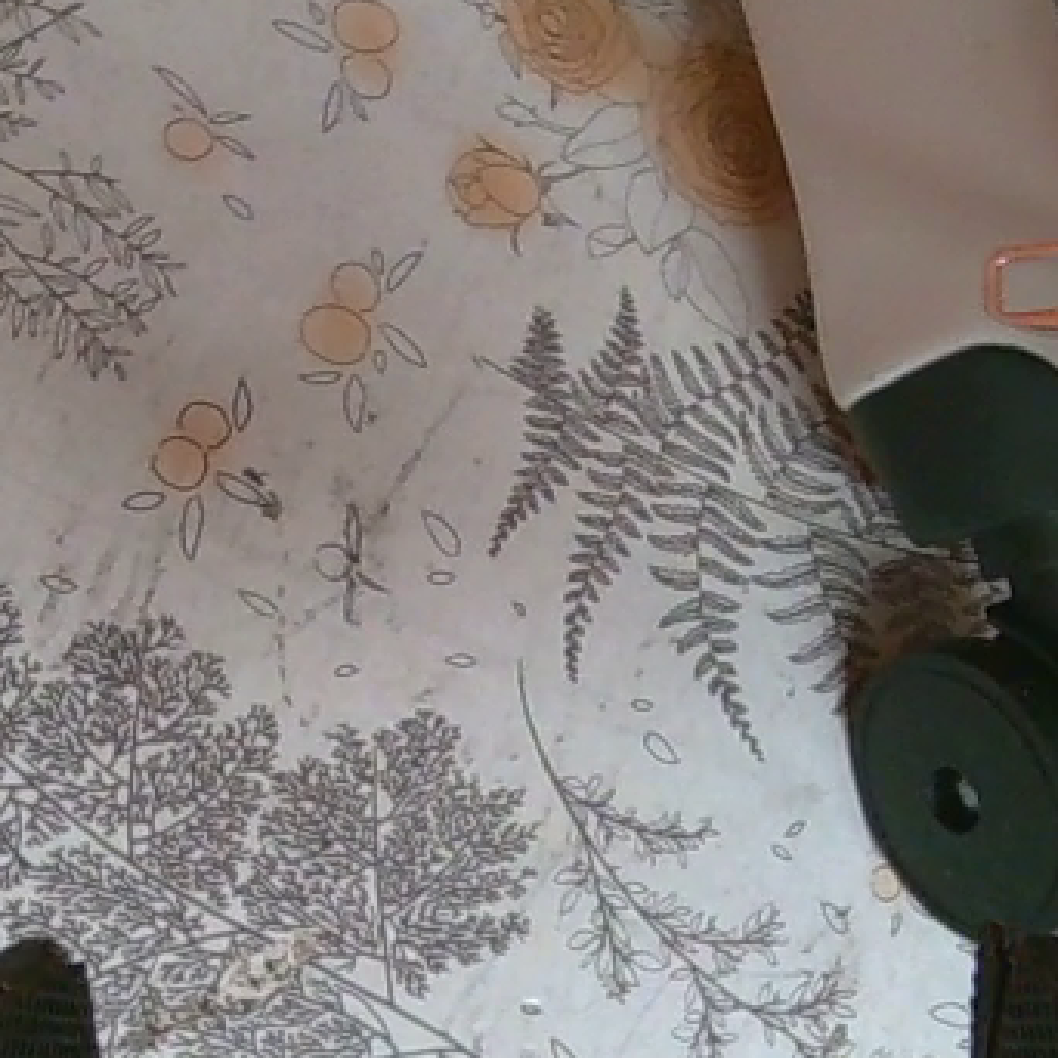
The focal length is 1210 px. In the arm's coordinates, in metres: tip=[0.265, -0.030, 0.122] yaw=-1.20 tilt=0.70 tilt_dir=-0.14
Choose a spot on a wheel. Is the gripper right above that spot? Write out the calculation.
Wheel: pixel (1006, 781)
Going straight down, the gripper lands at: (266, 864)
Offset right in the picture ≈ 0.117 m
Offset up in the picture ≈ 0.014 m
Picture right, in the arm's axes = (cos(yaw), sin(yaw)) = (cos(-1.20), sin(-1.20)) = (0.362, -0.932)
Picture up, in the arm's axes = (-sin(yaw), cos(yaw)) = (0.932, 0.362)
Move = offset right × picture right + offset up × picture up = 0.117 × (0.362, -0.932) + 0.014 × (0.932, 0.362) = (0.055, -0.104) m
Goal = tip + move = (0.265, -0.030) + (0.055, -0.104) = (0.320, -0.134) m
Distance to move = √(0.055² + (-0.104)²) = 0.118 m
Lined up (within 0.02 m)? 0.118 ≥ 0.02, so no
